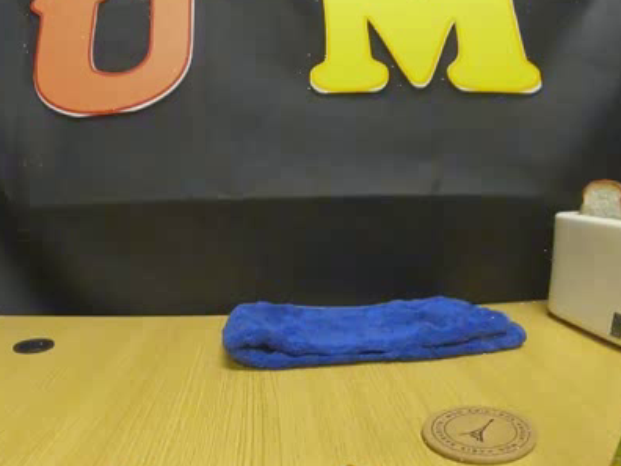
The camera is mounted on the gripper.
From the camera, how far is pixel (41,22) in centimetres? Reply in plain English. Approximately 65.7 centimeters.
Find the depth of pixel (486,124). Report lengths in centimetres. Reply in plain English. The camera is 62.2 centimeters from pixel (486,124).
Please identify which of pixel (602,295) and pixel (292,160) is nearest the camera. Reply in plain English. Pretty sure it's pixel (602,295).
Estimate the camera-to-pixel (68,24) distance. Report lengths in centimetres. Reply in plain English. That's 65.6 centimeters.
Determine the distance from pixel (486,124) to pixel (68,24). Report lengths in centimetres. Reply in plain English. ~64.5 centimeters
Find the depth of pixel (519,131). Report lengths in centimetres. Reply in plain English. Estimated at 61.9 centimeters.
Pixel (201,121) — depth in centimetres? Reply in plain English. Approximately 64.1 centimeters.
